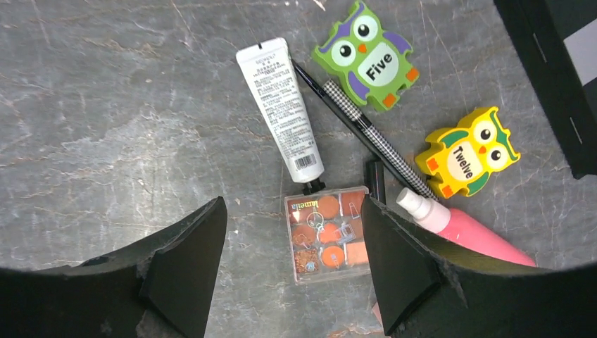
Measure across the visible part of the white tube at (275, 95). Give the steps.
Real size ≈ 11.4 cm
Edges: (258, 43), (308, 192)
Apparent size = √((308 − 258)² + (192 − 43)²) = 157 px
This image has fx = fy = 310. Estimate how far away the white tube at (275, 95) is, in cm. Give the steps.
Depth = focal length × real size ÷ apparent size = 310 × 11.4 ÷ 157 = 22.5 cm
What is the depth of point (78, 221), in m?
0.225
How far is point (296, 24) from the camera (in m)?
0.223
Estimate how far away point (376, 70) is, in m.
0.215
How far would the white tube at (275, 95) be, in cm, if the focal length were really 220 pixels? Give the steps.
Depth = focal length × real size ÷ apparent size = 220 × 11.4 ÷ 157 = 16.0 cm
